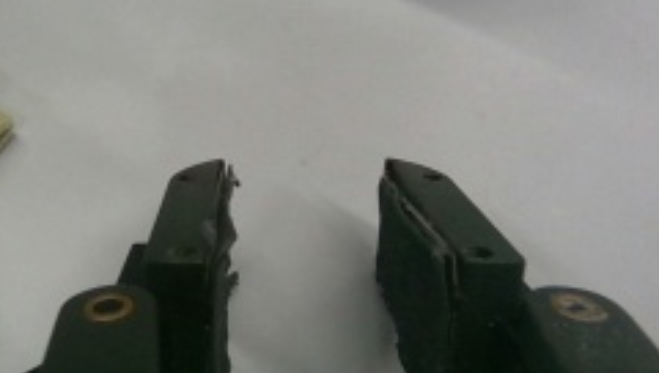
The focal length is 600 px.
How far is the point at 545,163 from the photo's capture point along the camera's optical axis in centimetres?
11.2

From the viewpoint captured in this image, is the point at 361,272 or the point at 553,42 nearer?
the point at 361,272

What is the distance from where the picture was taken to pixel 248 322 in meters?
0.107

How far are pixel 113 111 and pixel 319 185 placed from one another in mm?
44

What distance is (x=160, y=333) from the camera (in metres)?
0.067

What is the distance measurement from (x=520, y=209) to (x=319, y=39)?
62mm

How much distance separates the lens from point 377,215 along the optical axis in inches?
4.41

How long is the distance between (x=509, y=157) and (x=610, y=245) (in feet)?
0.072

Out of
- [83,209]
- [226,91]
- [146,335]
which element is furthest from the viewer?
[226,91]

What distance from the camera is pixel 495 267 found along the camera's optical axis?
6.9 centimetres

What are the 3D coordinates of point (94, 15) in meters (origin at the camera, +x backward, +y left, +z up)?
(-0.134, 0.055, 0.040)

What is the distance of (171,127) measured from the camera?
4.46 inches

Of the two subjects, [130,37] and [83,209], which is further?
[130,37]

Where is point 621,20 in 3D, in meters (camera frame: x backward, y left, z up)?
(-0.149, -0.068, 0.039)

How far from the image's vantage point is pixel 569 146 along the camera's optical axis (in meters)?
0.115

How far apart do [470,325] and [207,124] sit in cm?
6.5

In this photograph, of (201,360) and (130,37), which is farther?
(130,37)

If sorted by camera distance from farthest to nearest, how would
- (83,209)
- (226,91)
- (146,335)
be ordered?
(226,91) > (83,209) > (146,335)

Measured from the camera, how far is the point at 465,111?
0.120 m

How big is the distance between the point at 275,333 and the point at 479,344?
0.149 ft

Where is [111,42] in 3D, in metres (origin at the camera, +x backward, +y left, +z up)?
(-0.128, 0.049, 0.032)

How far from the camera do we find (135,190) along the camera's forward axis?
0.103 meters
